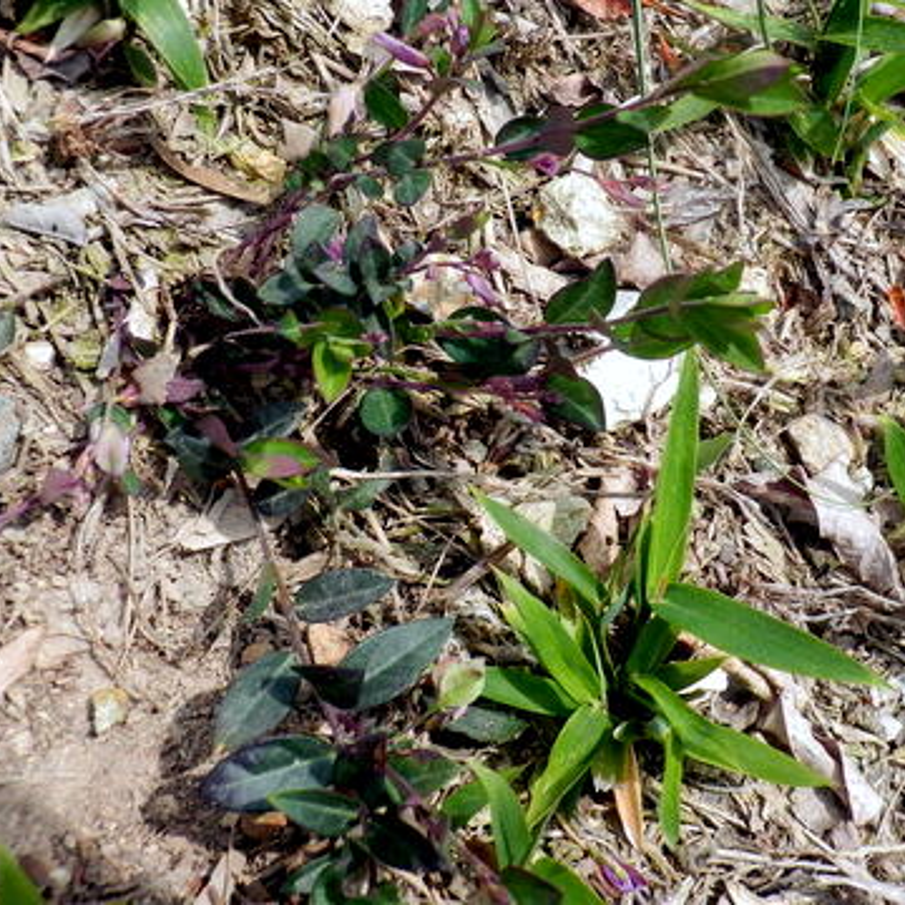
The low-growing plant located at (642, 649) — how wide is it in reality? Round it. Answer: Around 8 centimeters across.
Longest visible extent of the green leaf located at (674, 483)? Round it. Answer: 6 centimeters end to end.
Check whether the width of the white stone located at (579, 217) is under 3 centimeters. Answer: yes
